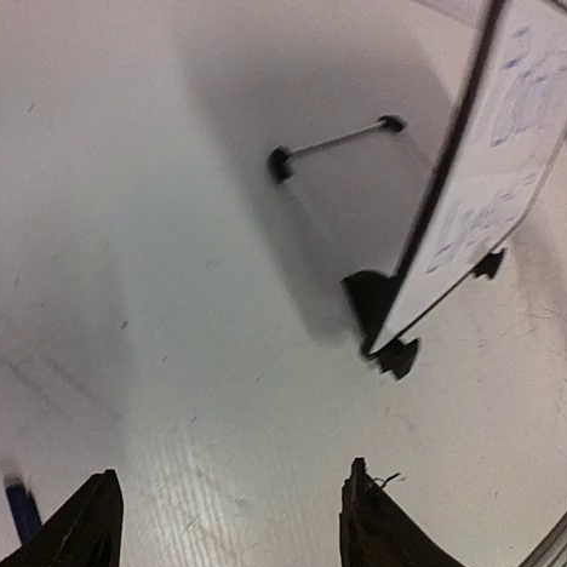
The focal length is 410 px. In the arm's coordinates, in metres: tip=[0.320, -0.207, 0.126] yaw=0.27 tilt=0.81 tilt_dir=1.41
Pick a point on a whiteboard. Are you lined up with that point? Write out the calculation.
Whiteboard: at (528, 75)
Going straight down, the gripper lands at: (140, 439)
Offset right in the image ≈ 0.124 m
Offset up in the image ≈ 0.153 m
Image right, in the arm's axes = (cos(yaw), sin(yaw)) = (cos(0.27), sin(0.27)) = (0.964, 0.267)
Image up, in the arm's axes = (-sin(yaw), cos(yaw)) = (-0.267, 0.964)
Move = offset right × image right + offset up × image up = 0.124 × (0.964, 0.267) + 0.153 × (-0.267, 0.964) = (0.079, 0.181) m
New position = tip + move = (0.320, -0.207) + (0.079, 0.181) = (0.399, -0.026) m
Length of the move = √(0.079² + 0.181²) = 0.197 m
Lined up (within 0.02 m)? 0.197 ≥ 0.02, so no
